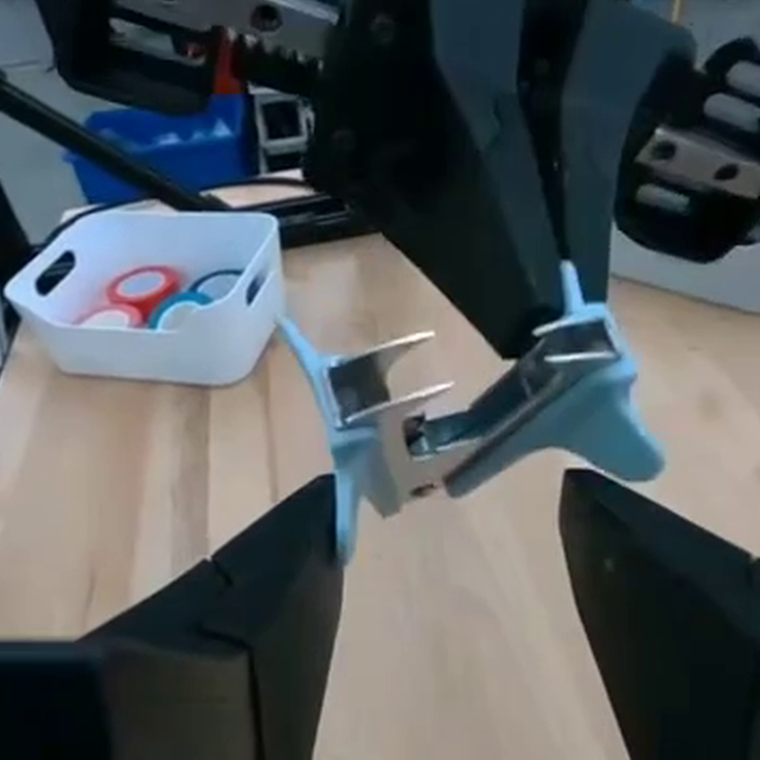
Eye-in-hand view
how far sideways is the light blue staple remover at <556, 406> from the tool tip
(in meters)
right: 0.016 meters
